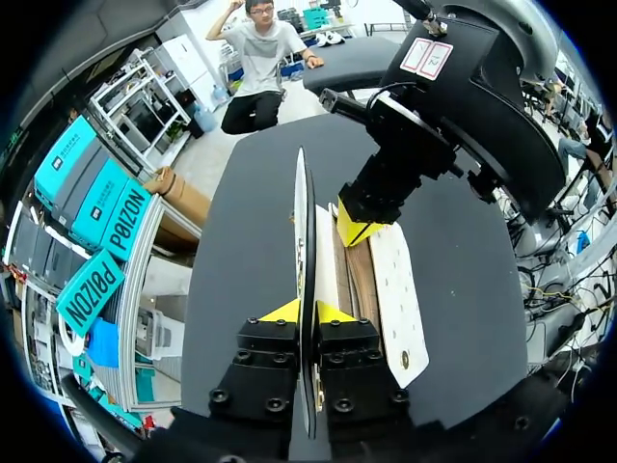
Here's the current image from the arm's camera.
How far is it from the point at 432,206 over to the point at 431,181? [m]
~0.063 meters
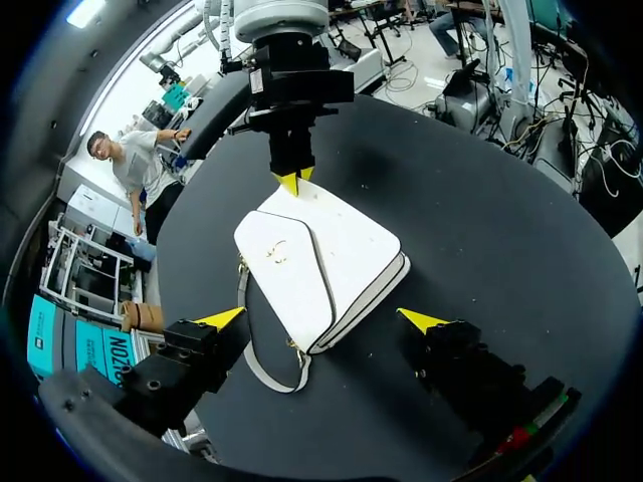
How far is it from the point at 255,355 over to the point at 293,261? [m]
~0.157 meters
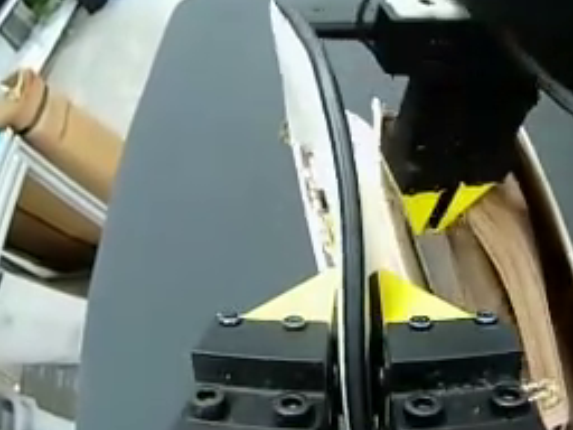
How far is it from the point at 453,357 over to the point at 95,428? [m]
~0.436 meters
